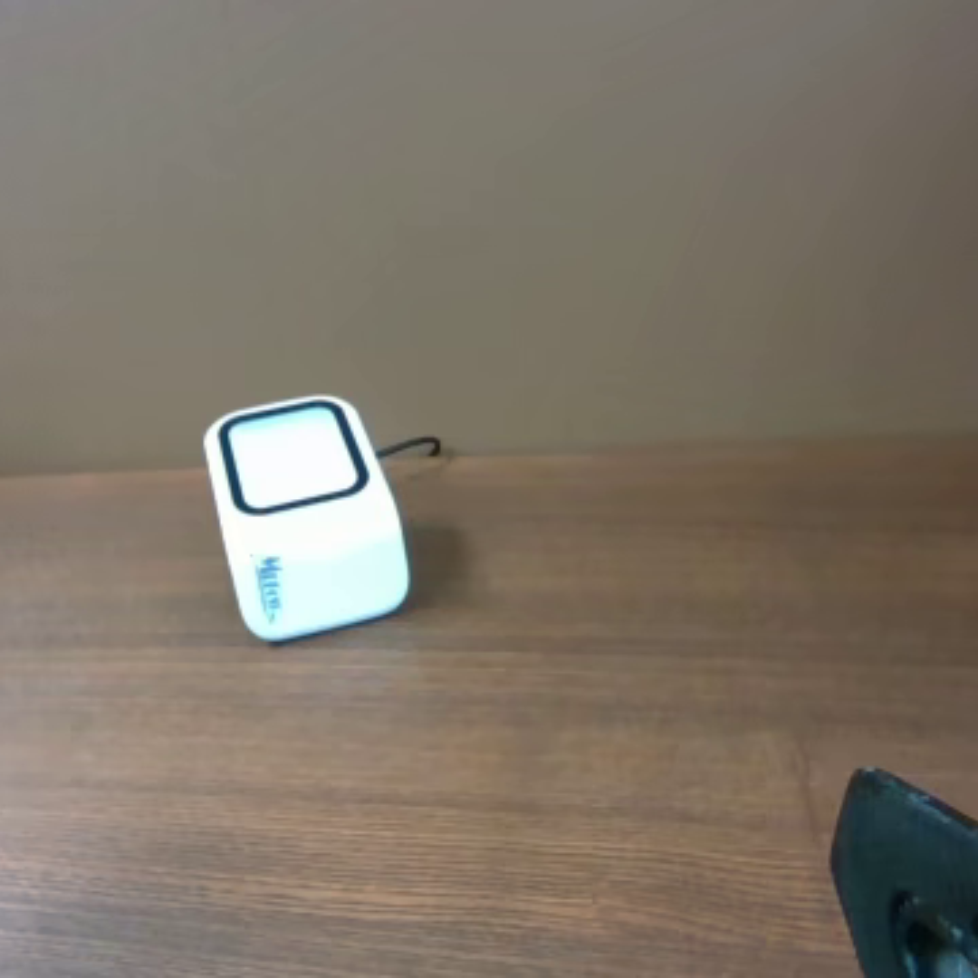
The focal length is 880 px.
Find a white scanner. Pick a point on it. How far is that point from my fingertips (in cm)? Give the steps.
Where the fingertips would meet: pixel (408, 810), depth ~ 9.5 cm
White scanner: pixel (300, 484), depth ~ 46.2 cm
Ahead = object depth - fingertip depth = 46.2 - 9.5 = 36.7 cm
Right of the fingertips ~ -5.7 cm
Down from the fingertips ~ -3.6 cm
Straight-line distance = sqrt(ahead**2 + right**2 + down**2) = sqrt(36.7**2 + (-5.7)**2 + (-3.6)**2) = 37.3 cm
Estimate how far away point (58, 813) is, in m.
0.36
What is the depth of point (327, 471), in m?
0.47
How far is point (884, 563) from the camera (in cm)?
45.3
